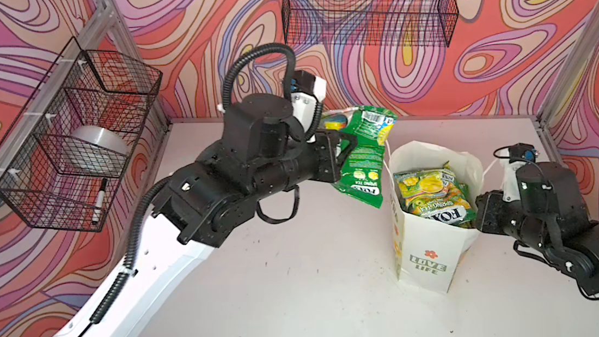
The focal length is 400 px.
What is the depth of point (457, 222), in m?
0.777
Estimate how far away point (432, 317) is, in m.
0.863
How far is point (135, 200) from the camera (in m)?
1.099
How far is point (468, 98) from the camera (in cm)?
124.0
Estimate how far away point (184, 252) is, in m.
0.393
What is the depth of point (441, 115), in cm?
127.7
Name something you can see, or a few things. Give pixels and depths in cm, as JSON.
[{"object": "white cylinder in basket", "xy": [92, 144], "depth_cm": 70.2}]
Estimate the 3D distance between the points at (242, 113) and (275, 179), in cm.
9.8
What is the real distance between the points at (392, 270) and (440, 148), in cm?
30.7
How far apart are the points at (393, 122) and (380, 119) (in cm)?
2.1
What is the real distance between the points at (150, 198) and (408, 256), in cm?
53.9
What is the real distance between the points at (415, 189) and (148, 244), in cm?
54.0
